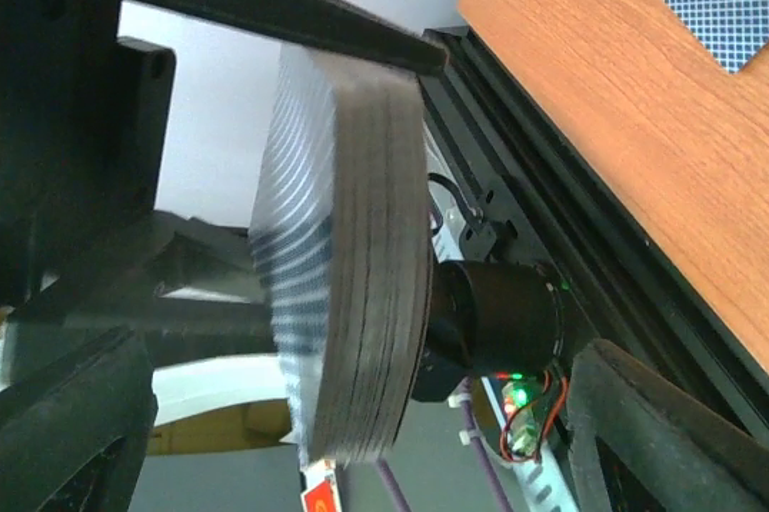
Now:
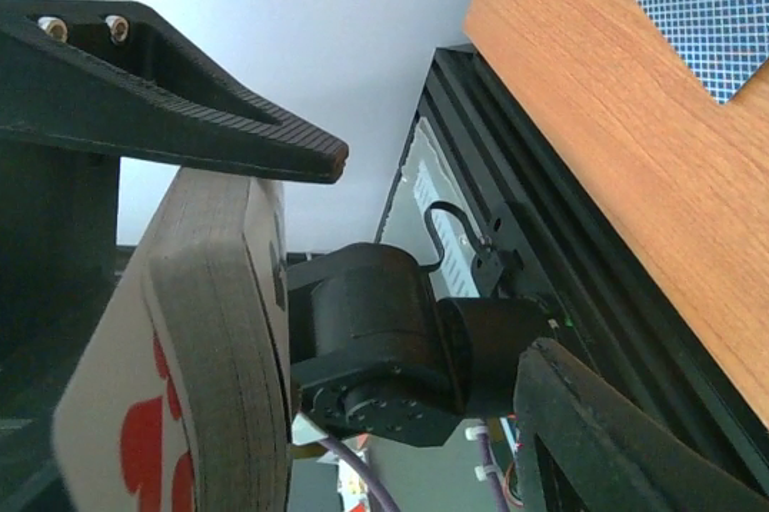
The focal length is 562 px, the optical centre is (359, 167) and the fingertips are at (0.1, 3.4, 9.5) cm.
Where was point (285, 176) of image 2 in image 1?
[400, 63]
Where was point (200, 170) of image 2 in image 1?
[322, 51]
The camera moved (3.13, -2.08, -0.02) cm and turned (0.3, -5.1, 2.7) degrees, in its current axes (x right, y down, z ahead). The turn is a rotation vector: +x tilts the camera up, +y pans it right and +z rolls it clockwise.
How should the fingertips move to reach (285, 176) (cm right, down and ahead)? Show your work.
Match in image 1: (400, 63)
Lens distortion: small
Without the rotation = (400, 63) rotated by (-0.3, 5.1, -2.7) degrees = (446, 62)
Disparity in x = 446 - 285 = 161 px
Pixels from centre = 446 - 359 = 87 px
Depth = (focal length * move right - pixels from centre * move ahead) / disparity = (562 * 3.13 - 87 * (-0.02)) / 161 = (1759.06 - (-1.74)) / 161 = 1760.8 / 161 = 10.9 cm
Right of the camera = (x - centre x) * depth / focal length = (285 - 359) * 10.9 / 562 = -1.4 cm
Down from the camera = (y - centre y) * depth / focal length = (176 - 167) * 10.9 / 562 = 0.2 cm
From the fingertips = (right, down, depth) - fingertips = (-1.4, 0.2, 10.9) - (0.1, 3.4, 9.5) = (-1.5, -3.2, 1.4) cm
If I closed now, would that point be between the fingertips? no
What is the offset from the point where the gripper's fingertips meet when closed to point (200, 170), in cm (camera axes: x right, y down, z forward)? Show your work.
Match in image 1: (322, 51)
Lens distortion: small
Without the rotation = (322, 51) rotated by (-0.3, 5.1, -2.7) degrees = (367, 55)
Disparity in x = 367 - 200 = 167 px
Pixels from centre = 367 - 359 = 8 px
Depth = (focal length * move right - pixels from centre * move ahead) / disparity = (562 * 3.13 - 8 * (-0.02)) / 167 = (1759.06 - (-0.16)) / 167 = 1759.22 / 167 = 10.5 cm
Right of the camera = (x - centre x) * depth / focal length = (200 - 359) * 10.5 / 562 = -3.0 cm
Down from the camera = (y - centre y) * depth / focal length = (170 - 167) * 10.5 / 562 = 0.1 cm
From the fingertips = (right, down, depth) - fingertips = (-3.0, 0.1, 10.5) - (0.1, 3.4, 9.5) = (-3.1, -3.3, 1.0) cm
If I closed now, would that point be between the fingertips? no
